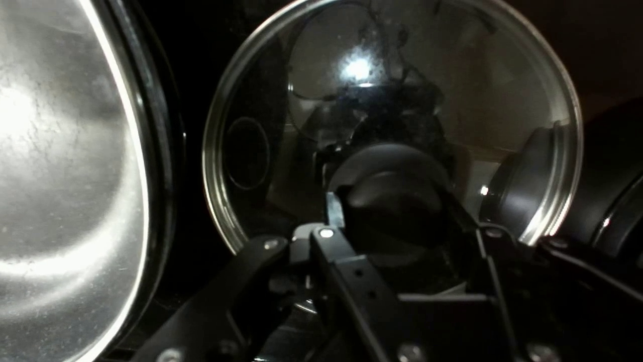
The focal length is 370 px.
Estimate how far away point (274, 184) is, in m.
0.206
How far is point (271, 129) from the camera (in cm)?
19.6
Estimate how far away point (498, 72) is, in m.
0.179
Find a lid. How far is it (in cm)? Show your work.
Pixel: (434, 76)
Endpoints: (206, 127), (580, 118)
Apparent size = √((580 − 206)² + (127 − 118)²) = 374 px
True size ≈ 18.6 cm
Depth = focal length × true size ÷ apparent size = 370 × 18.6 ÷ 374 = 18.4 cm
